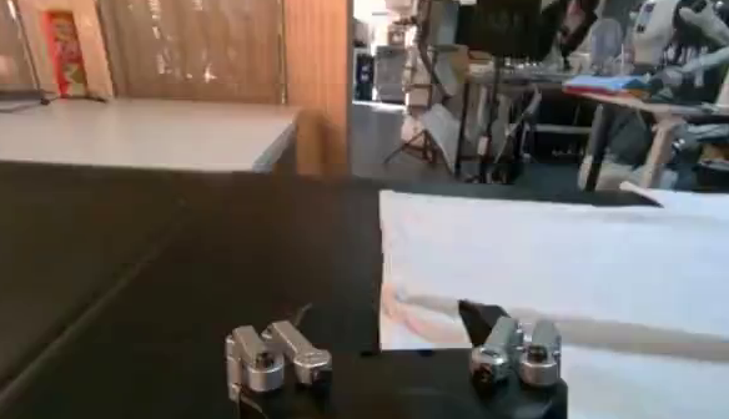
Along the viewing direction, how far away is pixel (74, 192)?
515 millimeters
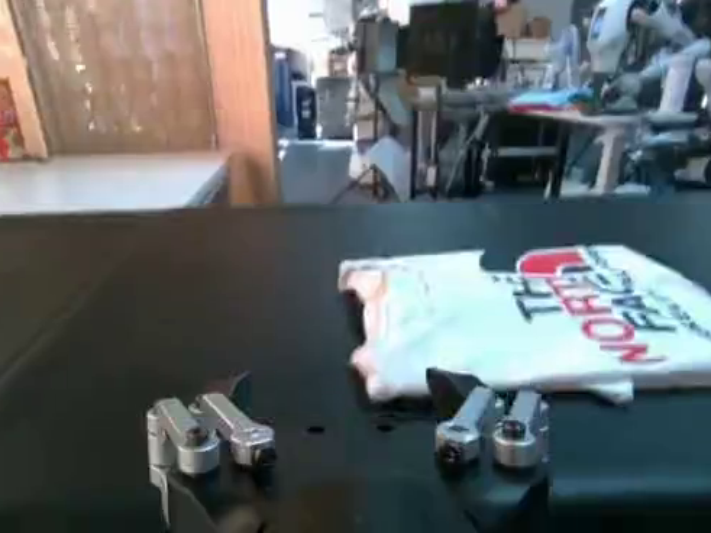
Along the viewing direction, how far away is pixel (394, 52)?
3442 millimeters
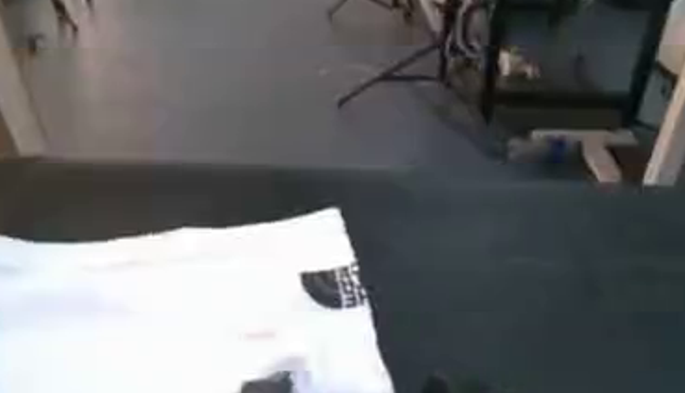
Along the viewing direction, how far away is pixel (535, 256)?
269 millimeters
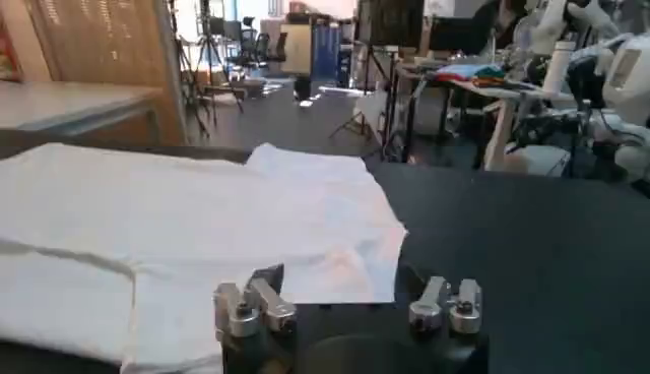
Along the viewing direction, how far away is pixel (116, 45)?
1338 millimeters
